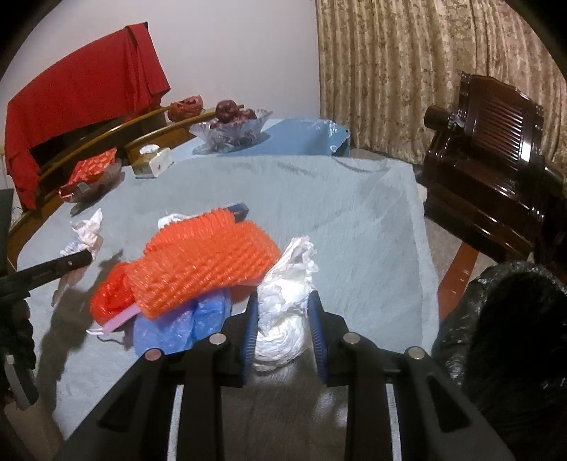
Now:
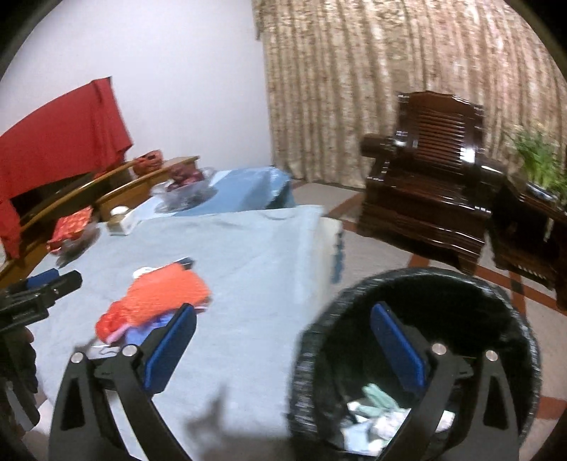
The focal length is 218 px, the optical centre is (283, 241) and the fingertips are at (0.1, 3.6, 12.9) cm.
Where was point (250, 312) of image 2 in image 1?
[352, 295]
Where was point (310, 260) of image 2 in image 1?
[424, 227]
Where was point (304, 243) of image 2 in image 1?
[414, 205]
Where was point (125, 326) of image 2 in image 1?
[133, 308]
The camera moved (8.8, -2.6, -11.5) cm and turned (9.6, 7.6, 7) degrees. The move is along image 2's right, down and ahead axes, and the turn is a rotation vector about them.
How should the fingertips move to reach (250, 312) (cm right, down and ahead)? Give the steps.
Same point in image 1: (352, 295)
Lens distortion: small
With the camera's turn undone = (352, 295) rotated by (-9.6, -7.6, -7) degrees = (332, 326)
Disparity in x = 332 - 250 = 82 px
Pixels from centre = 332 - 283 = 49 px
Depth = (focal length · move right - pixels from centre · move ahead) / disparity = (218 · 8.8 - 49 · (-11.5)) / 82 = (1918.4 - (-563.5)) / 82 = 2481.9 / 82 = 30.3 cm
Right of the camera ≈ -4.7 cm
Down from the camera ≈ 10.2 cm
From the fingertips = (right, down, depth) - fingertips = (-4.7, 10.2, 30.3) - (0.1, 3.6, 12.9) = (-4.8, 6.6, 17.4) cm
Would closing now pinch that exact spot? no
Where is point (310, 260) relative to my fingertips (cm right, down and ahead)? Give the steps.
Same point in image 1: (424, 227)
Lens distortion: too large to triangulate
Estimated depth ≈ 34.6 cm
Right of the camera = (x - centre x) · depth / focal length = (310 - 283) · 34.6 / 218 = 4.3 cm
Down from the camera = (y - centre y) · depth / focal length = (260 - 241) · 34.6 / 218 = 3.0 cm
From the fingertips = (right, down, depth) - fingertips = (4.3, 3.0, 34.6) - (0.1, 3.6, 12.9) = (4.2, -0.6, 21.7) cm
Would closing now pinch that exact spot? no
